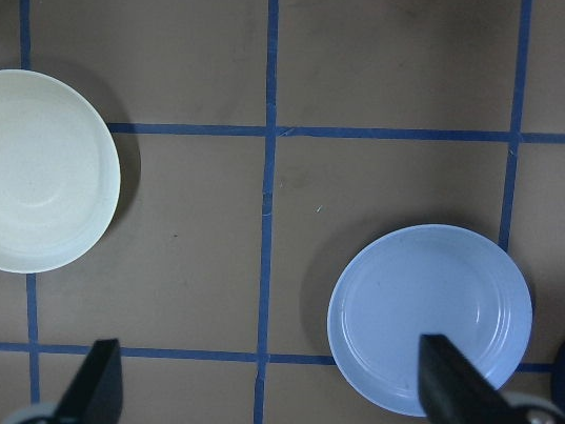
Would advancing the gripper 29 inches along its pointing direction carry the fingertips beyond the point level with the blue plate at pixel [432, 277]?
yes
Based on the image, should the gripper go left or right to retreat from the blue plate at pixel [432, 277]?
left
